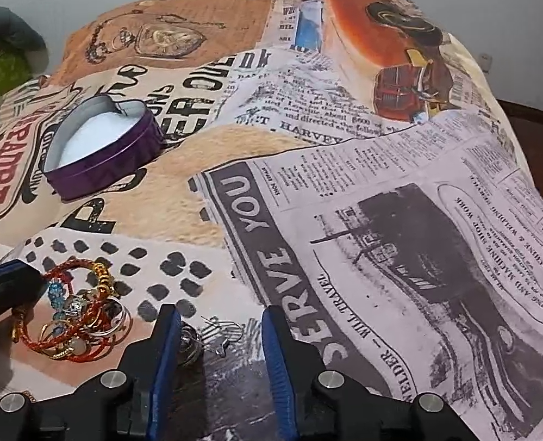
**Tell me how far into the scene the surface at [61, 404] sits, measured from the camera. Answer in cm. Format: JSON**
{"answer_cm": 5.7}

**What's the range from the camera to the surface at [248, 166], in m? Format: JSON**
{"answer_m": 0.208}

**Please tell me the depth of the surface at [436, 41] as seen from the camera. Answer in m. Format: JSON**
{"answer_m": 0.480}

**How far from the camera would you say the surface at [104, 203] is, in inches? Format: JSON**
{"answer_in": 7.4}

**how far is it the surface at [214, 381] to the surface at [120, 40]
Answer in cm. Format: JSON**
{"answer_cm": 60.8}

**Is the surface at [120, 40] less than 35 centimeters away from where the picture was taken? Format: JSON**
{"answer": false}

